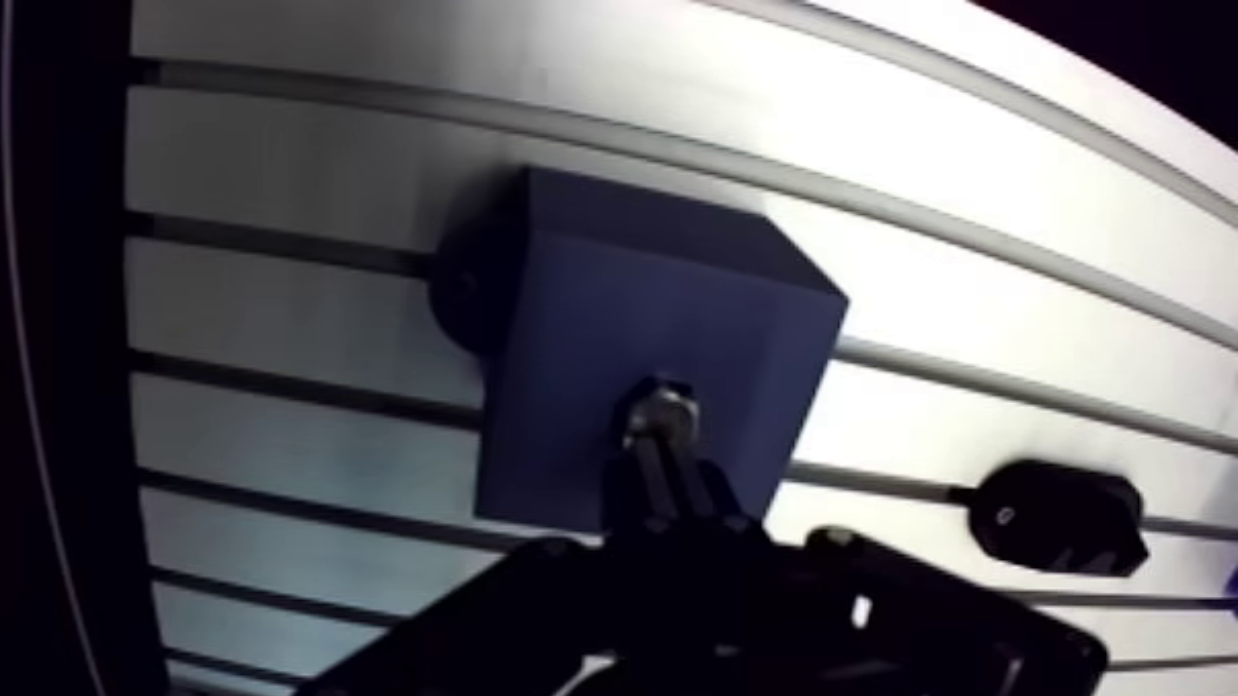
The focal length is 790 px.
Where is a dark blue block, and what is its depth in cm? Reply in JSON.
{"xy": [674, 292], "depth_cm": 16.7}
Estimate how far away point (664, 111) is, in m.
0.215
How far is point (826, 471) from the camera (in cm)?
28.1
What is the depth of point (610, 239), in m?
0.166
